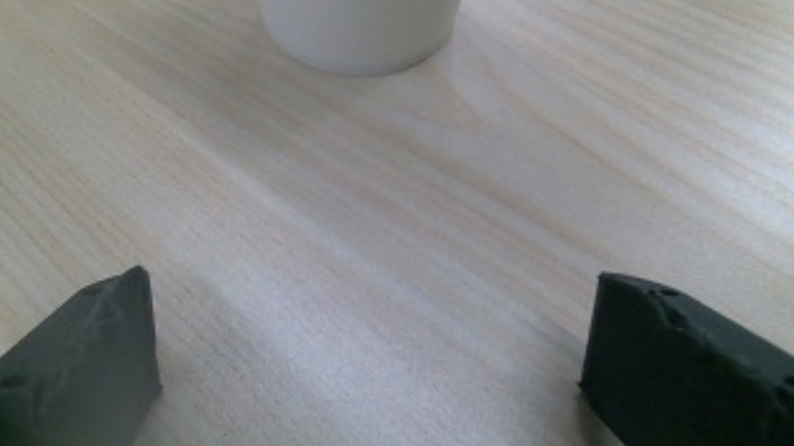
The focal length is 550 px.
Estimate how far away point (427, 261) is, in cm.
11.8
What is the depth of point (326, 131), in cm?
13.5
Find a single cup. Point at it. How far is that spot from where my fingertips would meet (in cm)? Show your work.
Where the fingertips would meet: at (365, 301), depth ~ 11.2 cm
Single cup: at (364, 16), depth ~ 12.7 cm
Ahead = object depth - fingertip depth = 12.7 - 11.2 = 1.5 cm
Right of the fingertips ~ 0.1 cm
Down from the fingertips ~ -6.6 cm
Total distance = sqrt(ahead**2 + right**2 + down**2) = sqrt(1.5**2 + 0.1**2 + (-6.6)**2) = 6.8 cm
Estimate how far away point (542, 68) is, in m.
0.146
